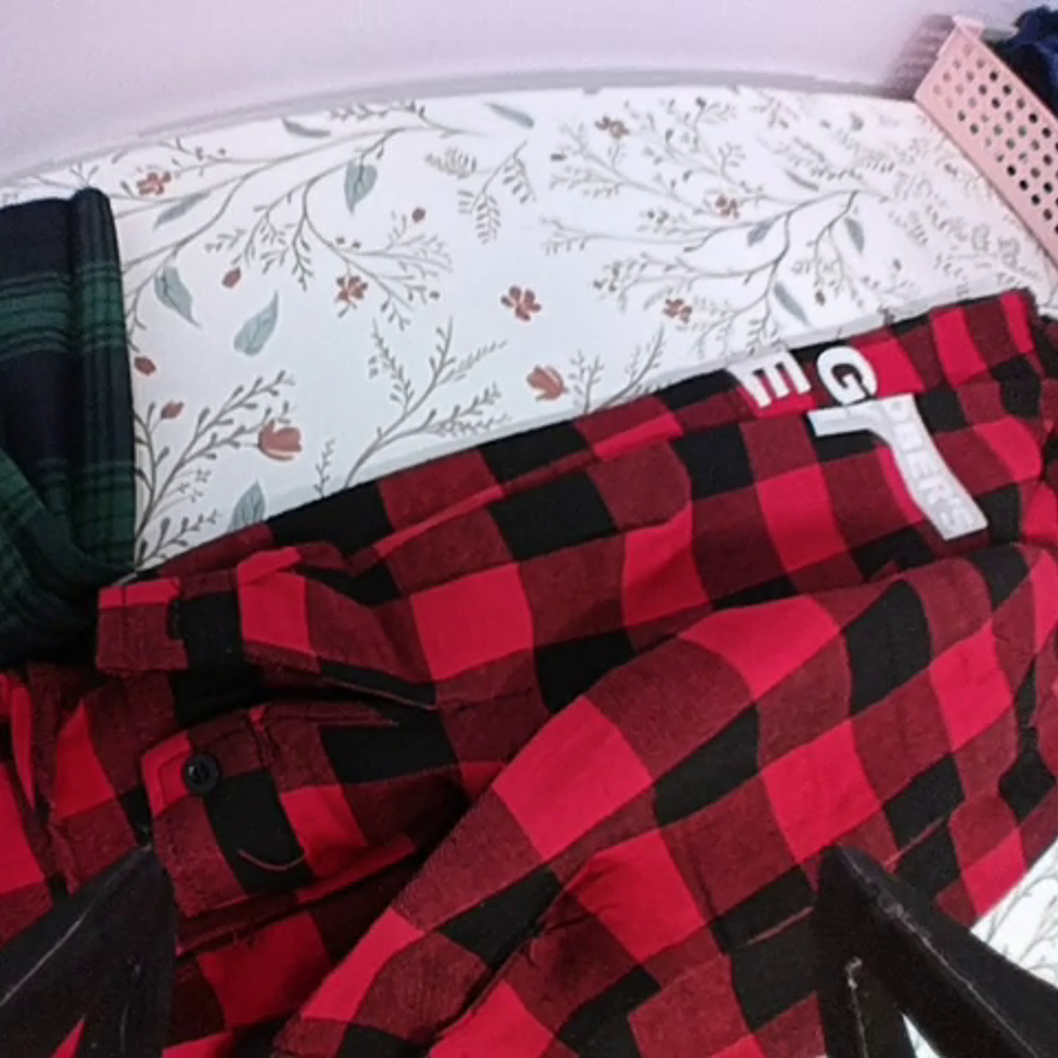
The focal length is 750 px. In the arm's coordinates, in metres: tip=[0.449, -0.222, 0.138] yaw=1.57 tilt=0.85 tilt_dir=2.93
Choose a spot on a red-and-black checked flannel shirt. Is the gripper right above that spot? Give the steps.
Red-and-black checked flannel shirt: pixel (490, 748)
Going straight down, the gripper lands at: (395, 847)
Offset right in the image: about 0.025 m
Offset up in the image: about 0.030 m
Image right, in the arm's axes = (cos(yaw), sin(yaw)) = (cos(1.57), sin(1.57)) = (0.001, 1.000)
Image up, in the arm's axes = (-sin(yaw), cos(yaw)) = (-1.000, 0.001)
Move = offset right * image right + offset up * image up = 0.025 * (0.001, 1.000) + 0.030 * (-1.000, 0.001) = (-0.030, 0.025) m
New position = tip + move = (0.449, -0.222) + (-0.030, 0.025) = (0.419, -0.197) m
Distance to move = sqrt((-0.030)^2 + 0.025^2) = 0.039 m
Lined up (within 0.02 m)? 0.039 >= 0.02, so no
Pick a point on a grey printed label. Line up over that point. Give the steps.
Grey printed label: pixel (891, 417)
Going straight down, the gripper lands at: (395, 847)
Offset right in the image: about 0.219 m
Offset up in the image: about 0.174 m
Image right, in the arm's axes = (cos(yaw), sin(yaw)) = (cos(1.57), sin(1.57)) = (0.001, 1.000)
Image up, in the arm's axes = (-sin(yaw), cos(yaw)) = (-1.000, 0.001)
Move = offset right * image right + offset up * image up = 0.219 * (0.001, 1.000) + 0.174 * (-1.000, 0.001) = (-0.174, 0.219) m
New position = tip + move = (0.449, -0.222) + (-0.174, 0.219) = (0.275, -0.003) m
Distance to move = sqrt((-0.174)^2 + 0.219^2) = 0.280 m
Lined up before the move (within 0.02 m)? 0.280 >= 0.02, so no
